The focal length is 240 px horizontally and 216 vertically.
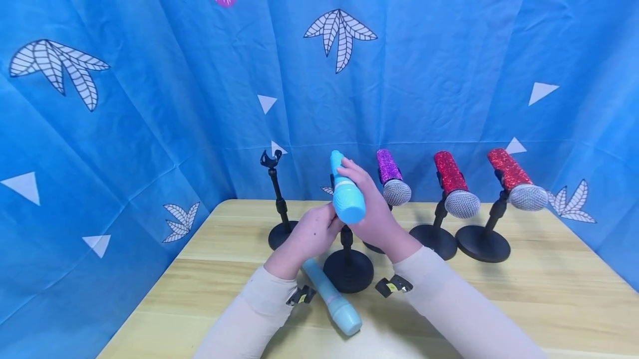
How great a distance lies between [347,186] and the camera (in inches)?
13.76

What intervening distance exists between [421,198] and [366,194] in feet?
1.400

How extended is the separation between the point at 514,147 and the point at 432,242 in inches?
13.00

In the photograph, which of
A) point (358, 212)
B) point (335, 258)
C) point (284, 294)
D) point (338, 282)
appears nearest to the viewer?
point (358, 212)

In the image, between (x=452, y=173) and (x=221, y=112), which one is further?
(x=221, y=112)

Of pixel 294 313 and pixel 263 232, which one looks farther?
pixel 263 232

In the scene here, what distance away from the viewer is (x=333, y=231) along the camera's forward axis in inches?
15.67

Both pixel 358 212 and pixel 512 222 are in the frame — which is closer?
pixel 358 212

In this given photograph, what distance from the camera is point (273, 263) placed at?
376mm

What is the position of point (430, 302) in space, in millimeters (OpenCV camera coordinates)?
(153, 195, 337)

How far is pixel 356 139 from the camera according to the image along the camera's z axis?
0.635m

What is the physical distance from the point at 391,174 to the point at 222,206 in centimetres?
58.9

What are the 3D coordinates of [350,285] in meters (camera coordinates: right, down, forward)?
(0.056, 0.248, 0.496)

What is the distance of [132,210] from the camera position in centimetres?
52.9

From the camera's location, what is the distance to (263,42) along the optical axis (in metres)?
0.518

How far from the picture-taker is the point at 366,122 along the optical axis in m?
0.597

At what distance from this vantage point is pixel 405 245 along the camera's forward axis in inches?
14.24

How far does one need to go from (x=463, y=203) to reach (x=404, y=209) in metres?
0.343

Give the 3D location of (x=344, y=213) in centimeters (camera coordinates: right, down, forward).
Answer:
(2.7, 4.9, 30.8)

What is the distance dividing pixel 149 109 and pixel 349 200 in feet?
1.821

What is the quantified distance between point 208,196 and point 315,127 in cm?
43.3

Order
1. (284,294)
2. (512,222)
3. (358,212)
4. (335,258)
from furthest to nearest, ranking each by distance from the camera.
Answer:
(512,222)
(335,258)
(284,294)
(358,212)

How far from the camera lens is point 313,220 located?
39.5cm
